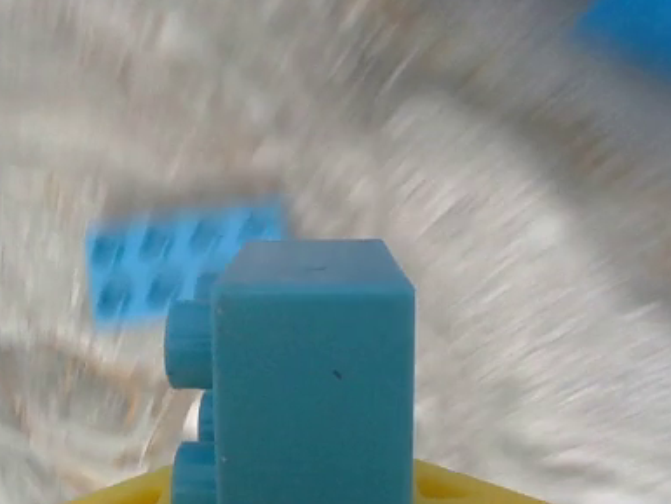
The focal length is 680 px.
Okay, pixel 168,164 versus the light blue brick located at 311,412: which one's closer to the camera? the light blue brick located at 311,412
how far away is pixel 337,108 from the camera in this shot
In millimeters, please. About 235mm.
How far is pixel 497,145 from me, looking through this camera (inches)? That's 9.2in.
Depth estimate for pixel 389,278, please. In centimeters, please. Roughly 7.0cm from the viewpoint.
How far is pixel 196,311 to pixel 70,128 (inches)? ~7.3in
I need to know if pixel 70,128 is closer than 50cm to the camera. yes
